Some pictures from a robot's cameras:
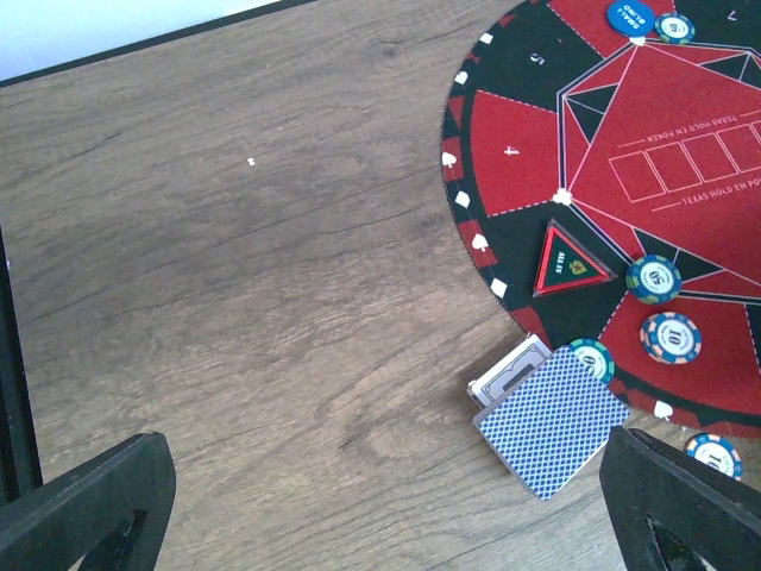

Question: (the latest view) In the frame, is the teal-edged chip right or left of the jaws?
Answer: right

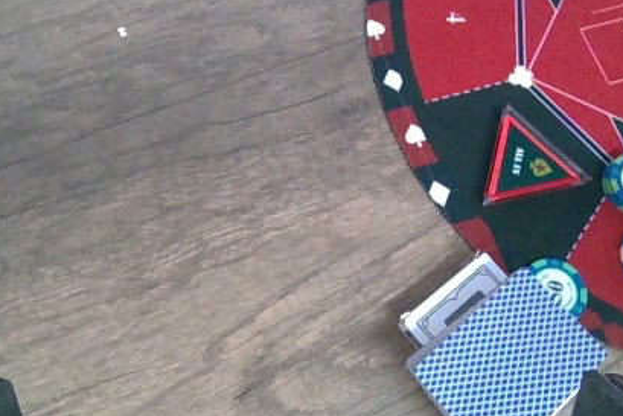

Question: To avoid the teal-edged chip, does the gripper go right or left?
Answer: left

